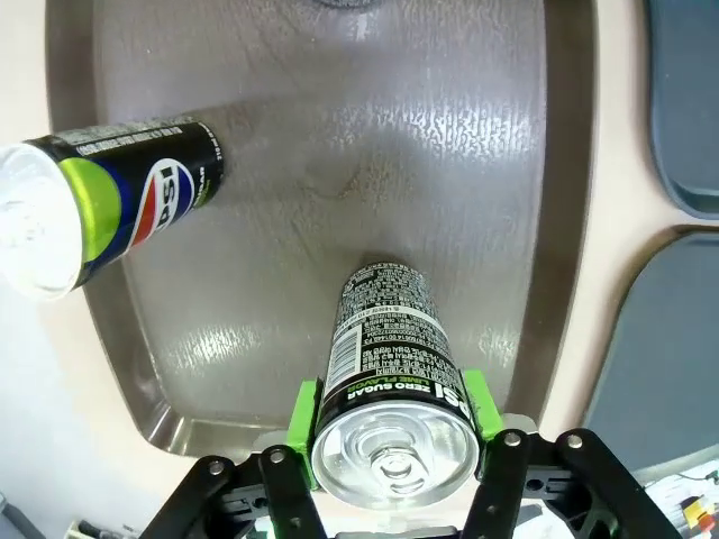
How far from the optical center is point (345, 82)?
0.181m

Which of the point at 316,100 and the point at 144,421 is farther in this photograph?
the point at 144,421

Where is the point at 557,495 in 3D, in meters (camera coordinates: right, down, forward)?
(0.052, 0.058, 0.087)

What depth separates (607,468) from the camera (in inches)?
3.03

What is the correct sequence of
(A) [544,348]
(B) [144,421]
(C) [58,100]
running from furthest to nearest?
(B) [144,421] → (A) [544,348] → (C) [58,100]

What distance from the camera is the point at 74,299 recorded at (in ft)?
0.793

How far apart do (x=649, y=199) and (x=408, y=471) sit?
0.213 m

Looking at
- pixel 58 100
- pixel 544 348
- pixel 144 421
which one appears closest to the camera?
pixel 58 100

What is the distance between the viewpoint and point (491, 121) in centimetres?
18.7

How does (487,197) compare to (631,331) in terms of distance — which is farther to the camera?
(631,331)

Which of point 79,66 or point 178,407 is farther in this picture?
point 178,407

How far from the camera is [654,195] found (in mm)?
199

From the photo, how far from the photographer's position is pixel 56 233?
9.5 centimetres

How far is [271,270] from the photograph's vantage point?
0.733 ft

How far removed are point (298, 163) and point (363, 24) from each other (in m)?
0.077

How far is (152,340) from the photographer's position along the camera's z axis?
24.8 centimetres

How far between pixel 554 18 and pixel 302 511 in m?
0.229

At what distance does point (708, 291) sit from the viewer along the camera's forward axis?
0.221 meters

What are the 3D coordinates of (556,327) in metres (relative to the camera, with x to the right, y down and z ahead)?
(0.114, 0.030, 0.216)

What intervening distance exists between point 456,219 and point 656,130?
13.5cm

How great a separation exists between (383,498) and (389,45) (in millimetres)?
188

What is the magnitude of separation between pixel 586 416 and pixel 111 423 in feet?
1.282

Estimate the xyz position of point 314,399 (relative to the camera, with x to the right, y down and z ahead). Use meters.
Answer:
(-0.015, 0.041, 0.129)
